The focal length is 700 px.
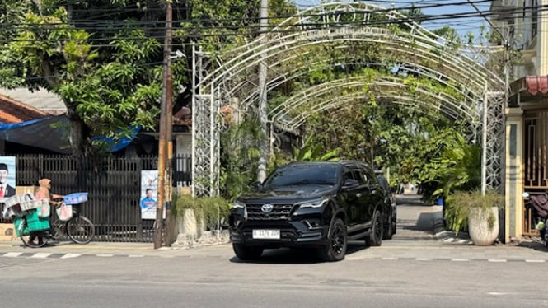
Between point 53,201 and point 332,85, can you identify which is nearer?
point 53,201

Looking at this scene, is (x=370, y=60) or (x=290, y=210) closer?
(x=290, y=210)

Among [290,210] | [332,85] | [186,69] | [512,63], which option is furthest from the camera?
[332,85]

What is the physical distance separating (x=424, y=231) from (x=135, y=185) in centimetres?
905

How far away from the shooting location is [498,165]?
16.3 m

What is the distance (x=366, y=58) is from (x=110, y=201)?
764 centimetres

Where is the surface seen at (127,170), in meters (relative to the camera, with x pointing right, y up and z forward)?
(-3.75, -0.41, 17.81)

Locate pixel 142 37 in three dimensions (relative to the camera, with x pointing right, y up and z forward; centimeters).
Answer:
(-337, 300, 1792)

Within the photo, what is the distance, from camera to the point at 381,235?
15.8 metres

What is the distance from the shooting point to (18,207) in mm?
16500

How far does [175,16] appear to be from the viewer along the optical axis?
20.8 m

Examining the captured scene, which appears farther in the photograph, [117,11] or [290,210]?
[117,11]

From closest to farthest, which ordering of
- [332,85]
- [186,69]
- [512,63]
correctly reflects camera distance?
[512,63], [186,69], [332,85]

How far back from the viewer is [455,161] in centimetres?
1908

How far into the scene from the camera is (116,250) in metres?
16.1

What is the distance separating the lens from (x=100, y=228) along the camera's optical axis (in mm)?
17906

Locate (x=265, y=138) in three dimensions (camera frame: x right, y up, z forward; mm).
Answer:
(-231, 426, 19516)

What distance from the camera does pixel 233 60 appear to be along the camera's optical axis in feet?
55.9

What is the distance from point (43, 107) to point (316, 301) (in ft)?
81.5

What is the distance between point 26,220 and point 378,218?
825 centimetres

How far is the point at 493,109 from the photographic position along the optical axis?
53.8 feet

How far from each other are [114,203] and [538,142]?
10.4 m

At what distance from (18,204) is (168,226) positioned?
11.8 ft
